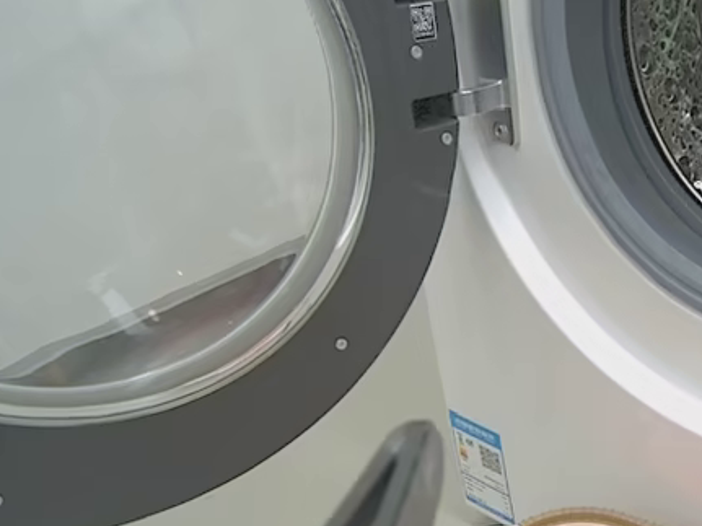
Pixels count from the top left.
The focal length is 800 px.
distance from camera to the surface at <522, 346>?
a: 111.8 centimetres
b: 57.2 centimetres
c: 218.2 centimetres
b
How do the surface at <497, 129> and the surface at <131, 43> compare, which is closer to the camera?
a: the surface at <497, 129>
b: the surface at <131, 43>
b
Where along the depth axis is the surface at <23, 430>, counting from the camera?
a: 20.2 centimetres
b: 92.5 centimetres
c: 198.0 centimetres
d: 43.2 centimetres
d
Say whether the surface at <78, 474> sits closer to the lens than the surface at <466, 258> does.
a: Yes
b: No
a
